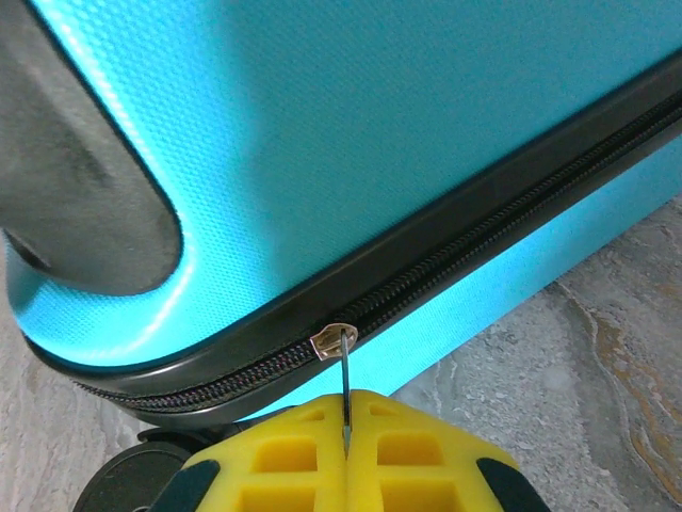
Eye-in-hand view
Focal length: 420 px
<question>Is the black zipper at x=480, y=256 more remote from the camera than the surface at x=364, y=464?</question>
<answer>yes</answer>
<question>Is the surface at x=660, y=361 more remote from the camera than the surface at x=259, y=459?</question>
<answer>yes</answer>
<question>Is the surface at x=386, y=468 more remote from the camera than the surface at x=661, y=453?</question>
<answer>no</answer>
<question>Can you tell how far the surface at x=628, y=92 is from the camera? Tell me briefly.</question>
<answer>The depth is 13.1 centimetres.</answer>
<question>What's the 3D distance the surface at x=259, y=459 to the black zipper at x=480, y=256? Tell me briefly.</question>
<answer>roughly 8.9 centimetres</answer>
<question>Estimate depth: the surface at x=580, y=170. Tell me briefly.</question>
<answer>That's 13.6 centimetres.</answer>
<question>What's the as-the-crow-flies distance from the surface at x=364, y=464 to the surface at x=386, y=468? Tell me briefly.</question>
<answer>It's about 0.3 centimetres.</answer>
